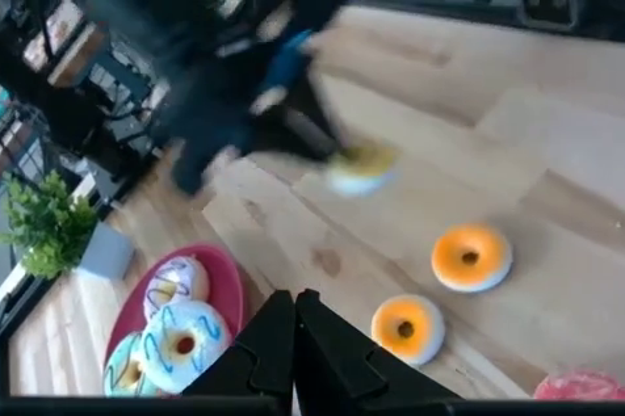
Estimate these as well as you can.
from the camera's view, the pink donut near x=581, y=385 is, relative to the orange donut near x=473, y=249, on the right.
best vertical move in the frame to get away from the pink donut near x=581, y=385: up
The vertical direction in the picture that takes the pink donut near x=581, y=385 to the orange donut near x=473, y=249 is up.
